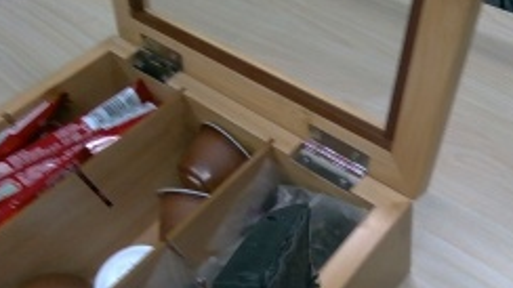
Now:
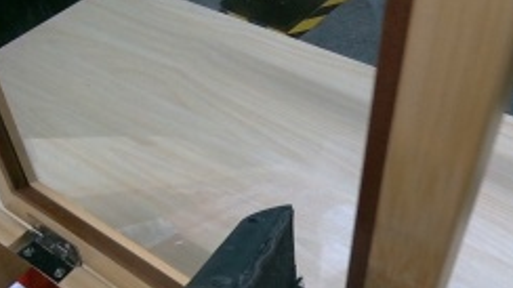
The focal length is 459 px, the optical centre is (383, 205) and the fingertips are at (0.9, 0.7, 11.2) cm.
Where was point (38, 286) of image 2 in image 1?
[144, 95]
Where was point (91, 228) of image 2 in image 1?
[194, 37]
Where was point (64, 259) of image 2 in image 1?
[168, 69]
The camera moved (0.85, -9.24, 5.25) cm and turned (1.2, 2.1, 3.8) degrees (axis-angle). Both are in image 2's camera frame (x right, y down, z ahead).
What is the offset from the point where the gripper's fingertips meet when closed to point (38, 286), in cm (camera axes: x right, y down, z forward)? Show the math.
Match in image 1: (144, 95)
Lens distortion: small
Corrected for the turn = (144, 95) rotated by (-1.2, -2.1, -3.8) degrees = (117, 120)
Parallax in y = 120 − 286 = -166 px
Pixels from centre = 120 − 205 = -85 px
Depth = (focal length × move down − pixels from centre × move ahead) ÷ parallax = (459 × (-9.24) − (-85) × 5.25) ÷ (-166) = (-4241.16 − (-446.25)) ÷ (-166) = -3794.91 ÷ (-166) = 22.9 cm
Right of the camera ≈ -17.5 cm
Down from the camera ≈ 4.1 cm
From the fingertips = (right, down, depth) − fingertips = (-17.5, 4.1, 22.9) − (0.9, 0.7, 11.2) = (-18.4, 3.4, 11.7) cm
Between the fingers? no
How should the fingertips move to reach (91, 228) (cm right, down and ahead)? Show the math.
Match in image 1: (194, 37)
Lens distortion: small
Corrected for the turn = (194, 37) rotated by (-1.2, -2.1, -3.8) degrees = (165, 59)
Parallax in y = 59 − 228 = -169 px
Pixels from centre = 59 − 205 = -146 px
Depth = (focal length × move down − pixels from centre × move ahead) ÷ parallax = (459 × (-9.24) − (-146) × 5.25) ÷ (-169) = (-4241.16 − (-766.5)) ÷ (-169) = -3474.66 ÷ (-169) = 20.6 cm
Right of the camera ≈ -13.3 cm
Down from the camera ≈ 1.0 cm
From the fingertips = (right, down, depth) − fingertips = (-13.3, 1.0, 20.6) − (0.9, 0.7, 11.2) = (-14.2, 0.3, 9.4) cm
Between the fingers? no
